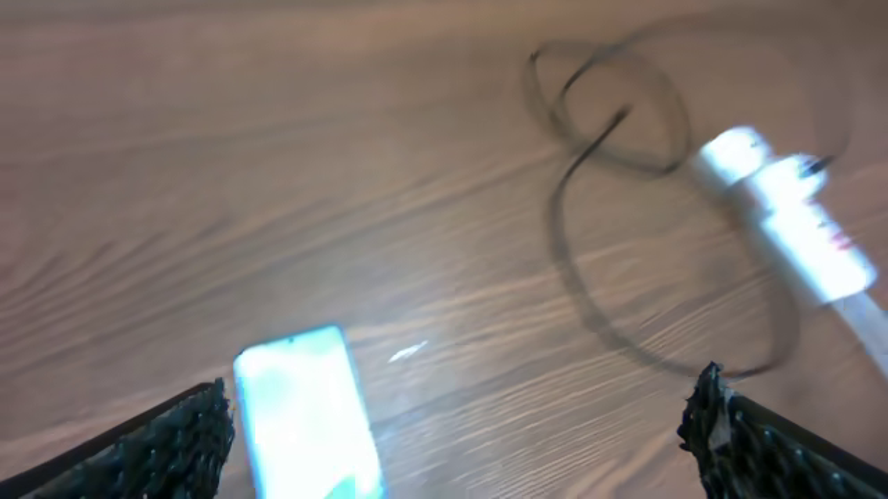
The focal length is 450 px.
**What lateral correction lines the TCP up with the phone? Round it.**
Left by 10 cm.

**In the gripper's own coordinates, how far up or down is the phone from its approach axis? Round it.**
Down by 17 cm.

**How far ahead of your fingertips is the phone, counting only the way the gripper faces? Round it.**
16 cm.

